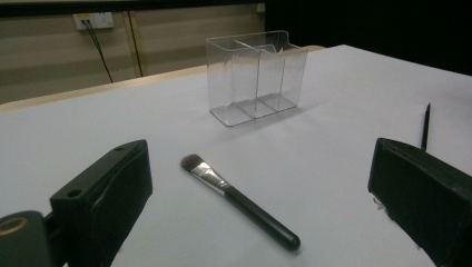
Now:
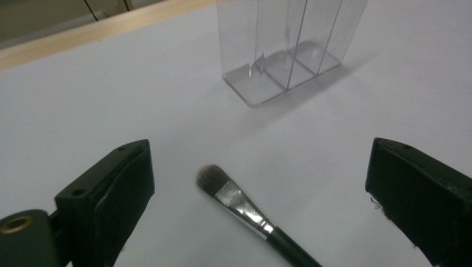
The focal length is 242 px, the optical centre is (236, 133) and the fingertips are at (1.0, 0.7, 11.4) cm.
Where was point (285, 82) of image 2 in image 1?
[254, 114]
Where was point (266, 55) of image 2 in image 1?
[239, 100]
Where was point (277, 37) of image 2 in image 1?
[247, 91]
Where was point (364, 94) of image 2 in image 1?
[312, 123]
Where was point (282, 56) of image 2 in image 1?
[253, 101]
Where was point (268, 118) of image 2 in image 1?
[240, 133]
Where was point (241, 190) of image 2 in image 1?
[210, 166]
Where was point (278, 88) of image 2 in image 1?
[248, 117]
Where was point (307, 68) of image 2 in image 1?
[271, 107]
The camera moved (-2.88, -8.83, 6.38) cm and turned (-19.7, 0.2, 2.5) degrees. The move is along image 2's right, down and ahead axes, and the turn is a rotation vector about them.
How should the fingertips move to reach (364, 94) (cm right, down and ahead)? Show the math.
In image 1: (312, 123)
Lens distortion: small
Corrected for the turn = (312, 123) rotated by (19.7, -0.2, -2.5) degrees = (315, 31)
Disparity in y = 31 - 94 = -63 px
Pixels from centre = 31 - 133 = -102 px
Depth = (focal length · move down - pixels from centre · move ahead) / disparity = (242 · (-8.83) - (-102) · 6.38) / (-63) = (-2136.86 - (-650.76)) / (-63) = -1486.1 / (-63) = 23.6 cm
Right of the camera = (x - centre x) · depth / focal length = (364 - 236) · 23.6 / 242 = 12.5 cm
Down from the camera = (y - centre y) · depth / focal length = (94 - 133) · 23.6 / 242 = -3.8 cm
Offset = (right, down, depth) - fingertips = (12.5, -3.8, 23.6) - (1.0, 0.7, 11.4) = (11.5, -4.5, 12.2) cm
Would closing now pinch that exact spot? no
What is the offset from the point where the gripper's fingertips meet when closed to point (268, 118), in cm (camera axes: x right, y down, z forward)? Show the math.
In image 1: (240, 133)
Lens distortion: small
Corrected for the turn = (240, 133) rotated by (19.7, -0.2, -2.5) degrees = (237, 46)
Disparity in y = 46 - 118 = -72 px
Pixels from centre = 46 - 133 = -87 px
Depth = (focal length · move down - pixels from centre · move ahead) / disparity = (242 · (-8.83) - (-87) · 6.38) / (-72) = (-2136.86 - (-555.06)) / (-72) = -1581.8 / (-72) = 22.0 cm
Right of the camera = (x - centre x) · depth / focal length = (268 - 236) · 22.0 / 242 = 2.9 cm
Down from the camera = (y - centre y) · depth / focal length = (118 - 133) · 22.0 / 242 = -1.4 cm
Offset = (right, down, depth) - fingertips = (2.9, -1.4, 22.0) - (1.0, 0.7, 11.4) = (1.9, -2.1, 10.6) cm
Would closing now pinch that exact spot? no
